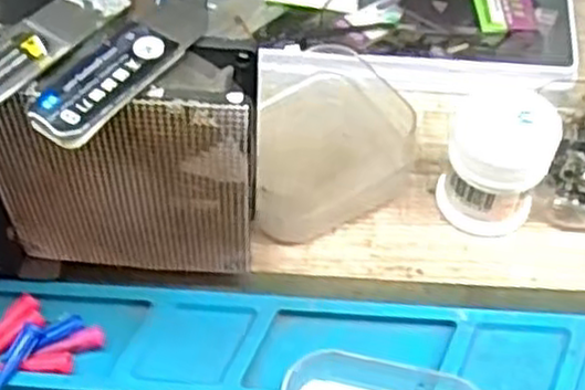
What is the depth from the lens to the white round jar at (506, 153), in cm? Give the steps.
Opposite edges: (496, 89), (496, 237)
Physical span across the line of sight: about 5.2 cm
Span in the image = 237 - 89 = 148 px
Focal length: about 800 px
Depth = focal length * physical span / span in the image = 800 * 5.2 / 148 = 28.1 cm
